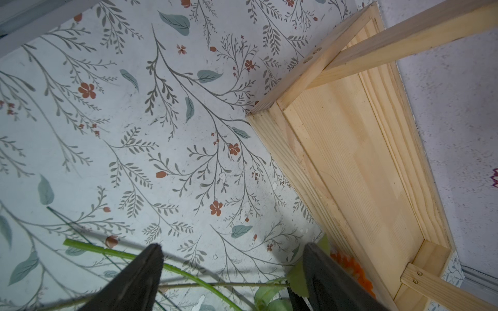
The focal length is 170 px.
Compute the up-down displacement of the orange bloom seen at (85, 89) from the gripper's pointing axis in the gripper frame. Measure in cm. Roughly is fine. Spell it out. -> up by seven centimetres
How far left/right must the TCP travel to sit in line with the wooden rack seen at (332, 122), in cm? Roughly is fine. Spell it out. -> right by sixteen centimetres
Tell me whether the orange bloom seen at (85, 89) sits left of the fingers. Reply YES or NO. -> YES
